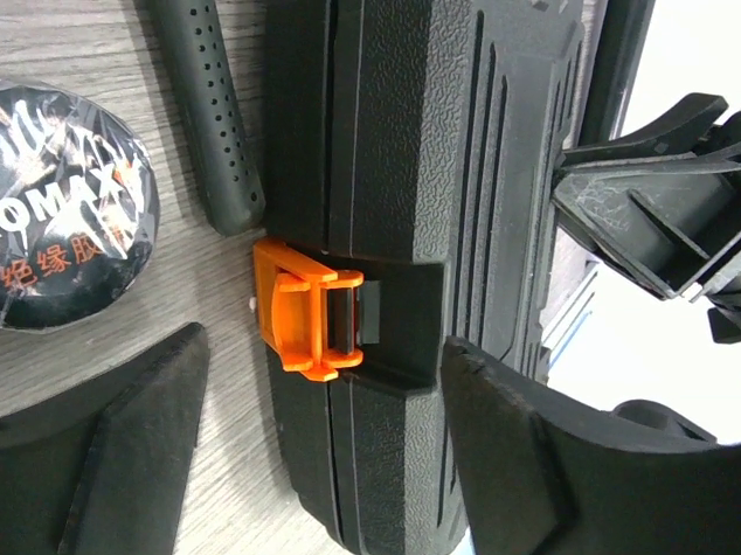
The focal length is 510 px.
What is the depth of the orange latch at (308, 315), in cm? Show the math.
True size ≈ 4.0 cm
Edges: (308, 257), (308, 379)
Apparent size = 379 - 257 = 122 px
Distance = focal length * true size / apparent size = 510 * 4.0 / 122 = 16.7 cm
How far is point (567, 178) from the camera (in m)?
0.220
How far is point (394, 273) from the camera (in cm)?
16.0
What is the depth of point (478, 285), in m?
0.175
